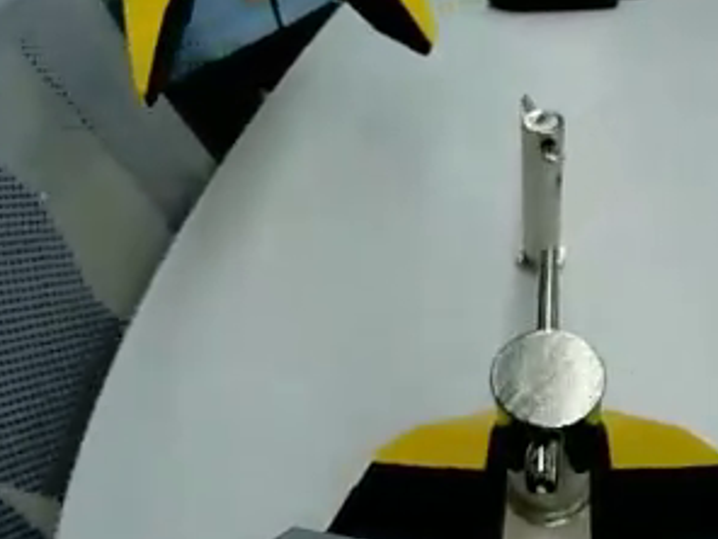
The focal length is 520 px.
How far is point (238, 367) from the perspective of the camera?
187 millimetres

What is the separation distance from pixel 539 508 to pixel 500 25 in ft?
1.10

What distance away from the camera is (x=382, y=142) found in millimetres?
262

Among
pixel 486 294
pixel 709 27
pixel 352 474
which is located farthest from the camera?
pixel 709 27

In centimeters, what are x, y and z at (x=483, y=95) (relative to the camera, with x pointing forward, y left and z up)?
(27.4, -6.9, 9.9)

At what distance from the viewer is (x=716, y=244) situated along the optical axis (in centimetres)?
16.7

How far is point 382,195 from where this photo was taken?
23.4 cm

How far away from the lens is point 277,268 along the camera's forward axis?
0.713 feet

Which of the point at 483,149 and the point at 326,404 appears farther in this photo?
the point at 483,149

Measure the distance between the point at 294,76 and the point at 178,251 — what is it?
16.6 centimetres

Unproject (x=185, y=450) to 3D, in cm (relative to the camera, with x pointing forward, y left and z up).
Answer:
(16.9, 6.6, -6.4)

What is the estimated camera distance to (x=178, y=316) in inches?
8.33

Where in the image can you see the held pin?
[549,384]

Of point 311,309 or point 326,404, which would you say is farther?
point 311,309

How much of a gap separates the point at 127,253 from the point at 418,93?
0.617 ft

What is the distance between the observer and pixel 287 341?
190 millimetres

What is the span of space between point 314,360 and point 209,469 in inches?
2.19

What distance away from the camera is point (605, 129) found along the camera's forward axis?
23.0 centimetres
